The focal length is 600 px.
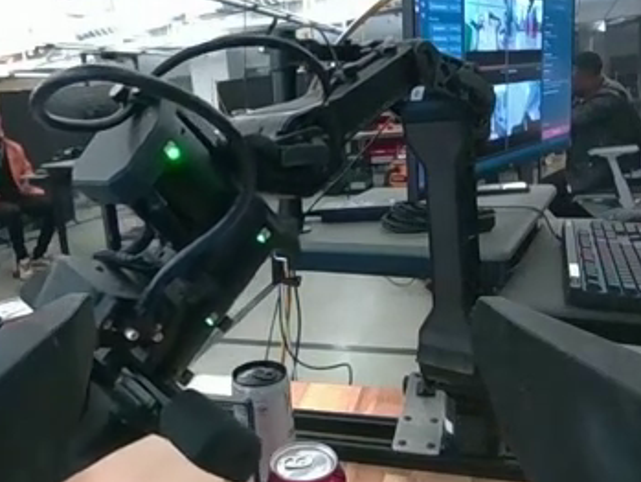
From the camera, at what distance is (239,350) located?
3.102 meters

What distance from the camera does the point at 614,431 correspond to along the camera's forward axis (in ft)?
0.261

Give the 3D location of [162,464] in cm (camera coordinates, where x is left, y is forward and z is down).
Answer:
(12.2, 45.0, 17.1)

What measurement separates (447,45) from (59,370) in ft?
3.258

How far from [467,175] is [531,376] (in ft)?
1.683

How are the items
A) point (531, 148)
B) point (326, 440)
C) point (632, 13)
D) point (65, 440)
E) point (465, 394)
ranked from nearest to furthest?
point (65, 440) < point (465, 394) < point (326, 440) < point (531, 148) < point (632, 13)

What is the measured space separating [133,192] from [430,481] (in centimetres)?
49.7

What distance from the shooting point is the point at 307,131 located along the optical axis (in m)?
0.379

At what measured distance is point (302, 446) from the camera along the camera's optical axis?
1.666 ft

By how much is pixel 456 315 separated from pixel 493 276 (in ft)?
1.356

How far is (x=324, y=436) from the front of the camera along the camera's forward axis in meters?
0.729

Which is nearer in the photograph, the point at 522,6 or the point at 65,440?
the point at 65,440

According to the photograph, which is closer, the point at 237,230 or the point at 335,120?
the point at 237,230

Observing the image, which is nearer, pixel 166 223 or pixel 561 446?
pixel 561 446

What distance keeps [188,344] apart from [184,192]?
90mm

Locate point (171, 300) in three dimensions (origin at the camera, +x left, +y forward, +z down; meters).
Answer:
(0.085, 0.333, 0.034)

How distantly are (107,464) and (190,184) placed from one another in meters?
0.259

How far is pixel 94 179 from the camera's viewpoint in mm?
302

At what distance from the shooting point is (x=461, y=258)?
612 mm

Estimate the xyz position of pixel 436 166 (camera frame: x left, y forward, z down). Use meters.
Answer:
(-0.108, 0.591, -0.072)

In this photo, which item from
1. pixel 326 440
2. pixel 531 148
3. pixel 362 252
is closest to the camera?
pixel 326 440

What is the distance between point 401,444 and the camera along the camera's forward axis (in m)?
0.693

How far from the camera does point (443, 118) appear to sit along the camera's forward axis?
0.570 metres
